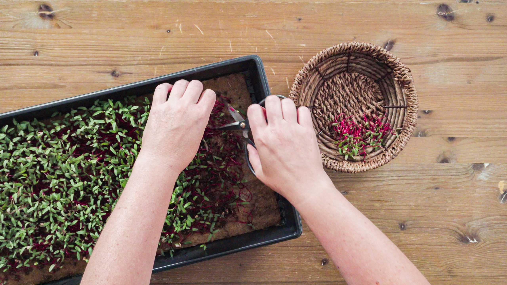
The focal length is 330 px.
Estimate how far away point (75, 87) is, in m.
0.52
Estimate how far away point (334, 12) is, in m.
0.54
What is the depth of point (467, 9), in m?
0.55
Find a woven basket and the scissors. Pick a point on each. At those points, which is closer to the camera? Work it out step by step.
Woven basket: at (356, 99), depth: about 53.2 cm
Scissors: at (242, 128), depth: about 40.5 cm
Depths: 40.5 < 53.2
Closer to the camera: scissors
